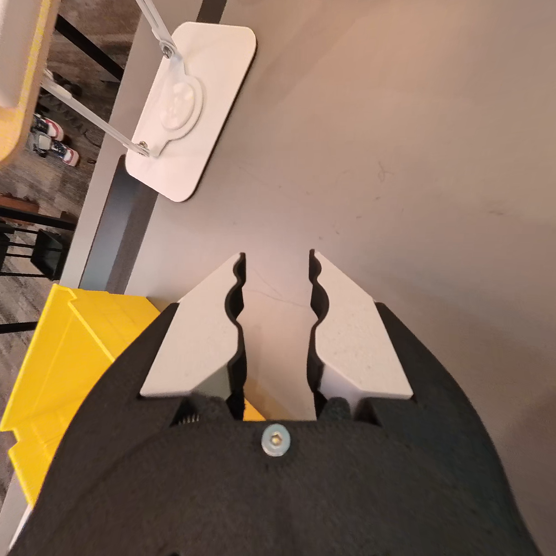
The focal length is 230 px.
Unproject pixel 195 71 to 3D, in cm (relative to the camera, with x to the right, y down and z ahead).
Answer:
(-11.0, -27.7, 31.3)

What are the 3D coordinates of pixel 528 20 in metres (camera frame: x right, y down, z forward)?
(0.189, -0.194, 0.176)

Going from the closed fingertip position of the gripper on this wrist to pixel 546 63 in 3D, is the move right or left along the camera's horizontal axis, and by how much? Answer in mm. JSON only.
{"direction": "right", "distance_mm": 196}

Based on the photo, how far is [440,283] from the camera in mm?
191

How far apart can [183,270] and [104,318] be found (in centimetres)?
10.2

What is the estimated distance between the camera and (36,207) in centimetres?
194.9

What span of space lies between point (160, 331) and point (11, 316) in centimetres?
308.0

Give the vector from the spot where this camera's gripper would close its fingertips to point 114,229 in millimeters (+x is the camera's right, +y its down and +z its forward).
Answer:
(-266, -64, 228)

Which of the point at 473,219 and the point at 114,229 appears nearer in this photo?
the point at 473,219

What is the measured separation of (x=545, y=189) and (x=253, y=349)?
279 mm

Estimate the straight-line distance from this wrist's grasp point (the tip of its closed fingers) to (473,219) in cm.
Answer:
16.1

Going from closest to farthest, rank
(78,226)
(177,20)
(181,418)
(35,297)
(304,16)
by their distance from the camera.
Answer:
(181,418) < (304,16) < (177,20) < (78,226) < (35,297)

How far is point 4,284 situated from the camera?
216.9 cm

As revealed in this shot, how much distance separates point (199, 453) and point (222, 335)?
35 mm

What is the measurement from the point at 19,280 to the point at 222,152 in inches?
110.90

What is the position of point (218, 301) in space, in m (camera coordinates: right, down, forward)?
(-0.024, 0.009, 0.093)

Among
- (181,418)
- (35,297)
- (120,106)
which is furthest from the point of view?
(35,297)

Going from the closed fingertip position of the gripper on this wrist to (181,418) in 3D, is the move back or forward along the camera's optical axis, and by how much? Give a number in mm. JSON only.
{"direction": "back", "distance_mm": 92}

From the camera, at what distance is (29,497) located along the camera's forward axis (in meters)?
0.250

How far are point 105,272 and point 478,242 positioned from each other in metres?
0.485

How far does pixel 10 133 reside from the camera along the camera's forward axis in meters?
0.177

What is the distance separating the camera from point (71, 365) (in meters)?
0.310

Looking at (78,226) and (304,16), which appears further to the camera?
(78,226)

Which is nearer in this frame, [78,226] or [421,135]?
[421,135]

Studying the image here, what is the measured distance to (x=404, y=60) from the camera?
0.211m

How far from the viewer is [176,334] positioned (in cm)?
7.9

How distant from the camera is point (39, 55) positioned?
17.5 cm
